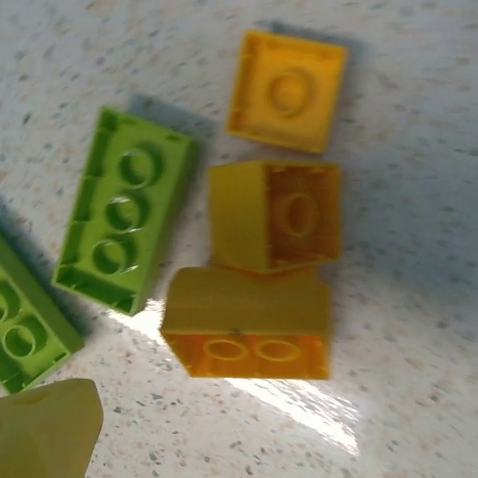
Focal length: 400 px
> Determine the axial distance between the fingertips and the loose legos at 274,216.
about 42 mm
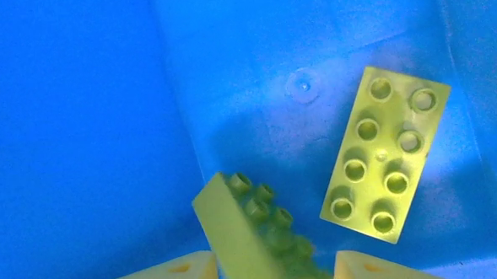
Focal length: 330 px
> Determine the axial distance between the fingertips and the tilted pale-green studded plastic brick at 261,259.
about 22 mm
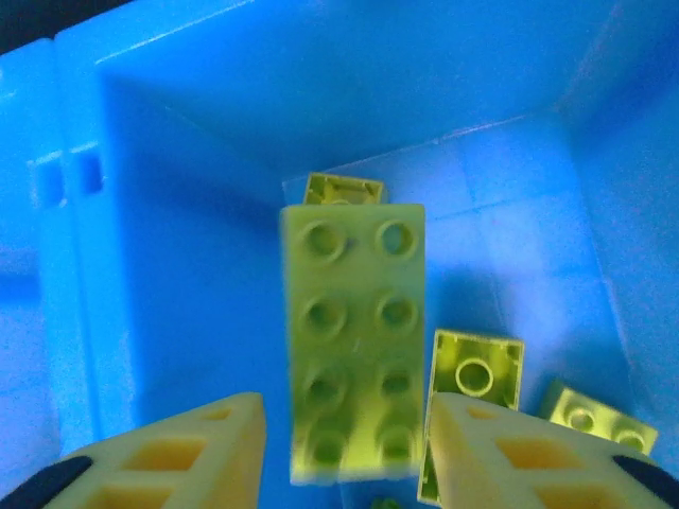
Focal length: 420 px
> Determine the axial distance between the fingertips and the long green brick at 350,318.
about 6 mm
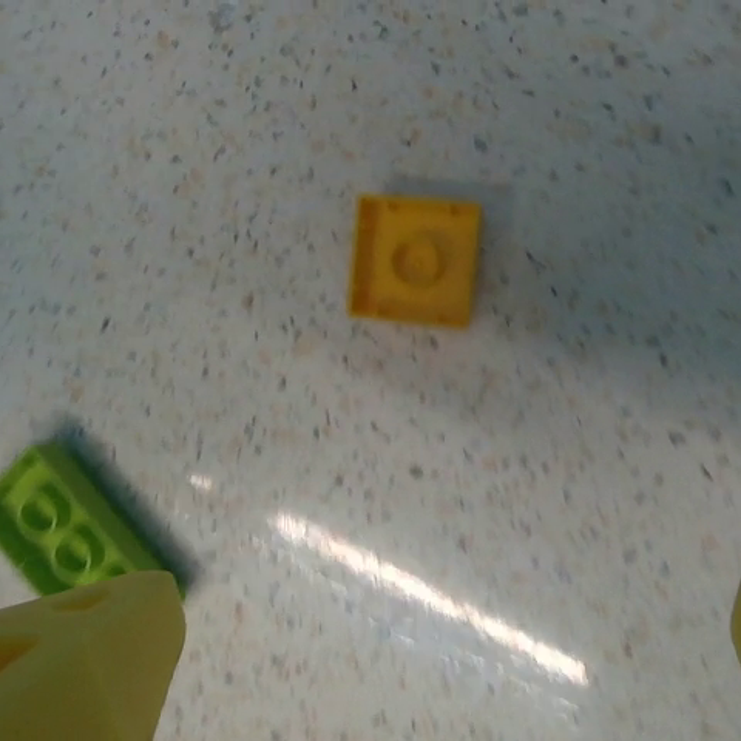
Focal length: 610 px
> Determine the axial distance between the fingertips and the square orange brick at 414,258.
about 82 mm
